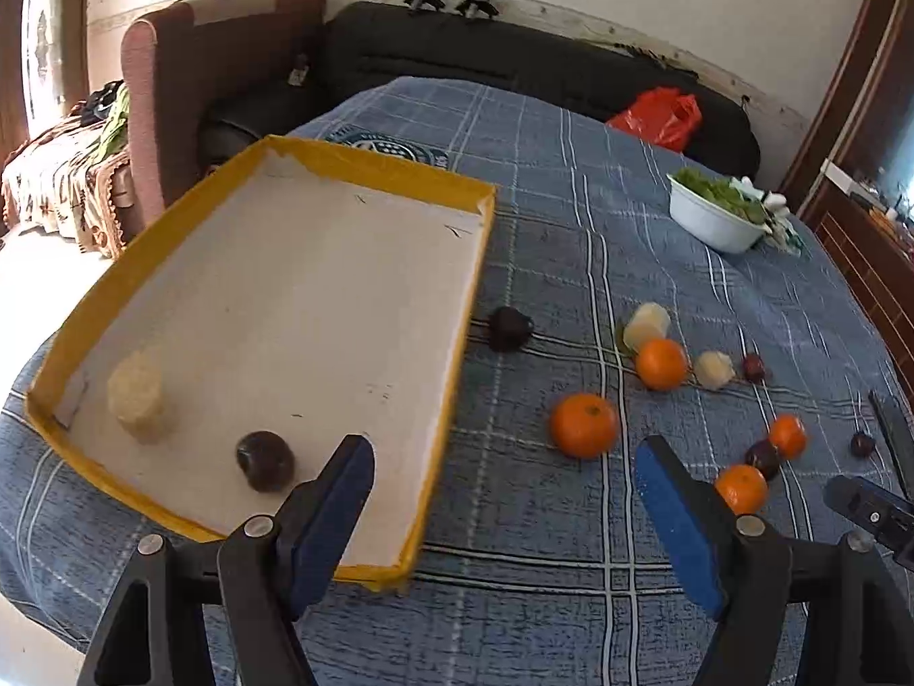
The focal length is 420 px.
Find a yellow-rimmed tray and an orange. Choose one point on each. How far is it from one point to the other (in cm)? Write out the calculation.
Yellow-rimmed tray: pixel (298, 299), depth ≈ 25.1 cm
Orange: pixel (583, 424), depth ≈ 21.6 cm
Gap across the image ≈ 19.2 cm
Depth gap = 25.1 − 21.6 = 3.5 cm
Distance = √(gap across the image² + depth gap²) = √(19.2² + 3.5²) = 19.5 cm
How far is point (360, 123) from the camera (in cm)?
46.8
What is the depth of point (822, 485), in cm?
24.8
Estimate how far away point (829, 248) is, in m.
1.123
